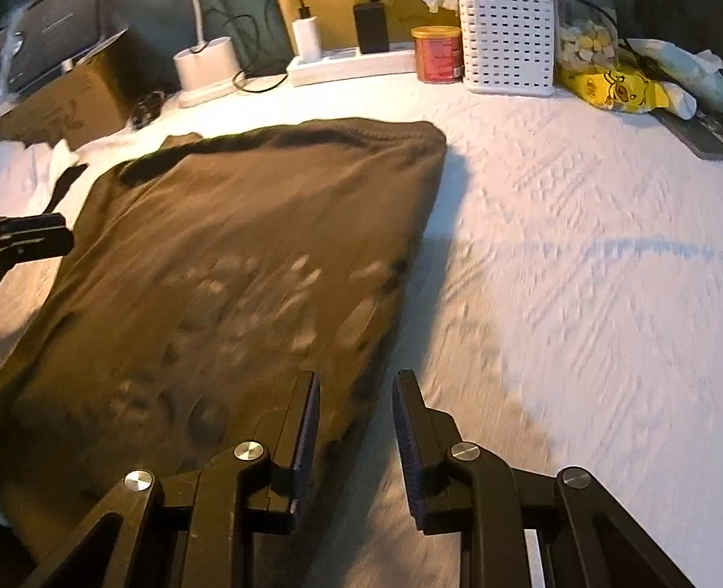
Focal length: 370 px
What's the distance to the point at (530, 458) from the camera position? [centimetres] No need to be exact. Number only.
13
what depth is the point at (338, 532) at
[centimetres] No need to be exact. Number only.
12
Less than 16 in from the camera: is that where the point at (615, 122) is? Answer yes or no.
yes
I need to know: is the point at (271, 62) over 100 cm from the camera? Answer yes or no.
no
